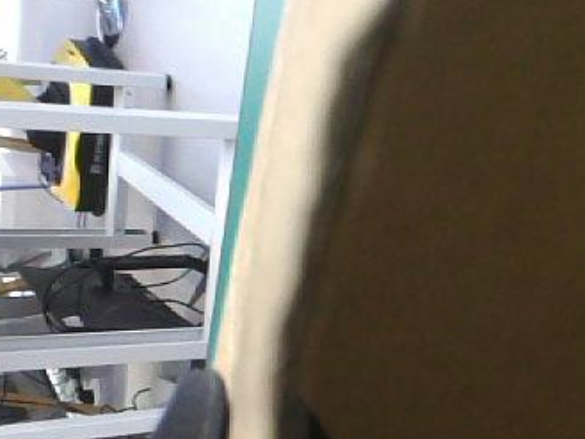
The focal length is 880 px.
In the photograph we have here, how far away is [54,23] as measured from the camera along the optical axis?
451.1 cm

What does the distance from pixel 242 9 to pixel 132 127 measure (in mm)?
723

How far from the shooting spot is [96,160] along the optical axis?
3581mm

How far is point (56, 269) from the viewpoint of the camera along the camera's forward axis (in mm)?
2801

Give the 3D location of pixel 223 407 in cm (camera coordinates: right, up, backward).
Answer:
(-0.8, -2.2, -10.4)

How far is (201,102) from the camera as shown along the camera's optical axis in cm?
294.4

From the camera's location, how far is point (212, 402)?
105mm

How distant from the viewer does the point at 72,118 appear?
2024mm

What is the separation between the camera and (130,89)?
3.39m

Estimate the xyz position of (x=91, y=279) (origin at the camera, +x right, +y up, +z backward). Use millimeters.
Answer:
(-631, -191, -2728)

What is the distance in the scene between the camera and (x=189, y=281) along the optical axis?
2831 mm

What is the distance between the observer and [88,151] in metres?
3.57

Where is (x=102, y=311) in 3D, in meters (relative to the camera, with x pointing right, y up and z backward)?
(-0.553, -0.270, -2.529)
